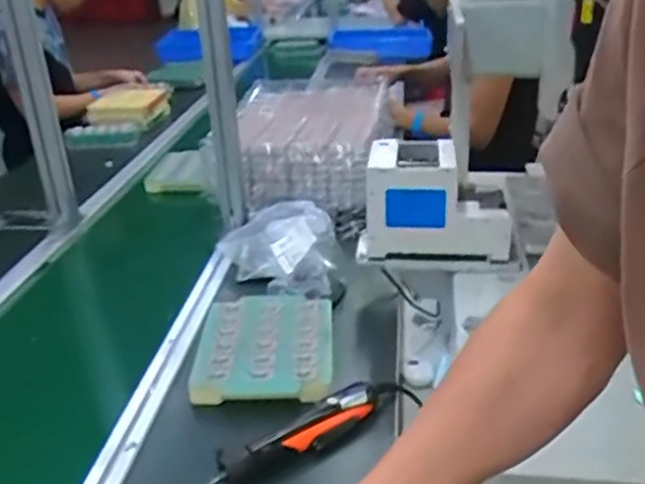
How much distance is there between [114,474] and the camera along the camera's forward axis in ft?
2.432

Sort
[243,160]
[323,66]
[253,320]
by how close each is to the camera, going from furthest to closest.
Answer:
1. [323,66]
2. [243,160]
3. [253,320]

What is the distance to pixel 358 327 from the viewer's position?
1076 mm

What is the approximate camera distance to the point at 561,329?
440mm

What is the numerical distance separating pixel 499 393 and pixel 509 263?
53.2cm

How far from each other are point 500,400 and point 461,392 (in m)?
0.026

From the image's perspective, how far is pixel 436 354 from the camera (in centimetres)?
102.5

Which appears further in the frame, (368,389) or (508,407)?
(368,389)

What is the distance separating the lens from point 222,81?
1.250m

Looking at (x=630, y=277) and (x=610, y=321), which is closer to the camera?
(x=630, y=277)

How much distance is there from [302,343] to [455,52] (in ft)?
1.657

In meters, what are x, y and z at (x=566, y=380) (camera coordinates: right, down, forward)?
(0.161, 0.091, 0.444)

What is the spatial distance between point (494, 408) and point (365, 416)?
36.6 cm

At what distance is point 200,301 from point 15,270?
360mm

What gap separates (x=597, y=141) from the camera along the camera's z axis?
353 millimetres

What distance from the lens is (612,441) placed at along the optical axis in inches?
29.21

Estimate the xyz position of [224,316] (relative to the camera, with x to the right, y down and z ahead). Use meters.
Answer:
(-0.140, 0.107, 0.971)

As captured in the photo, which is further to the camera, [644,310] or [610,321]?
[610,321]

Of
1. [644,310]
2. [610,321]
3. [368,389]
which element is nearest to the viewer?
[644,310]

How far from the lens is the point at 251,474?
0.718 m

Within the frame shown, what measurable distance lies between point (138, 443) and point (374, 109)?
1139 mm

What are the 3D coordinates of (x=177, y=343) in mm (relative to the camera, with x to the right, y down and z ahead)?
(-207, 144, 962)

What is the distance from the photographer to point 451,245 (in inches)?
37.44
